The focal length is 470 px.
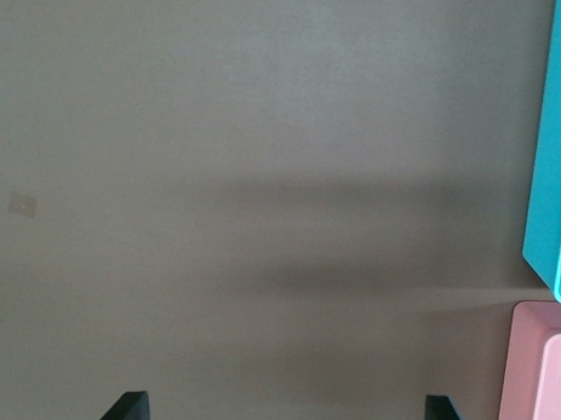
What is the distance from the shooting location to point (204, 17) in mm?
478

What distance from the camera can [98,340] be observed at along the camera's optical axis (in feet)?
1.852

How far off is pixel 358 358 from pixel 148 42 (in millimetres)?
409

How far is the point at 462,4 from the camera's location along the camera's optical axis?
0.449 m

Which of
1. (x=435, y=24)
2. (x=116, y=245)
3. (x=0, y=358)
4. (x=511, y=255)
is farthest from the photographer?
(x=0, y=358)

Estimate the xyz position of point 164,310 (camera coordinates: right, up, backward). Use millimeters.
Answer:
(-133, -116, -547)

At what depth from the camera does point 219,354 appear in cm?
55.1

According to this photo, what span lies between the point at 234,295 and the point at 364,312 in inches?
5.84

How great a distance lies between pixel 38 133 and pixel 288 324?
0.339 meters

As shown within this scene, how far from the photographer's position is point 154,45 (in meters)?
0.489

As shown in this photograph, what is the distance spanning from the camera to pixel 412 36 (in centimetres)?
46.0

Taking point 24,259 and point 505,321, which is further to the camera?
point 24,259

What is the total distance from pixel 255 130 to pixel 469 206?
0.240 metres

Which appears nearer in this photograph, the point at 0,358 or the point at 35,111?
the point at 35,111

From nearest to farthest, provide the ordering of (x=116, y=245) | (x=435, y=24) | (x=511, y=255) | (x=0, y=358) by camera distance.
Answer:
(x=435, y=24) < (x=511, y=255) < (x=116, y=245) < (x=0, y=358)

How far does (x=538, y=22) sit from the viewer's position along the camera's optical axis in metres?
0.443

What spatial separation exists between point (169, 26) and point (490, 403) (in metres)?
0.551

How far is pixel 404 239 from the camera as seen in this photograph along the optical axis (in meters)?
0.500

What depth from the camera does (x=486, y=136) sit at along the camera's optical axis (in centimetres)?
47.0

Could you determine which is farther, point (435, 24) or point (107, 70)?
point (107, 70)

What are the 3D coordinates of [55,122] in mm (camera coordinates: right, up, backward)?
(-234, 91, -517)

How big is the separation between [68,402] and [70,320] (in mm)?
112

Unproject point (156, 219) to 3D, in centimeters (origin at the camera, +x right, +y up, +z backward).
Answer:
(-13.4, -1.1, -52.6)
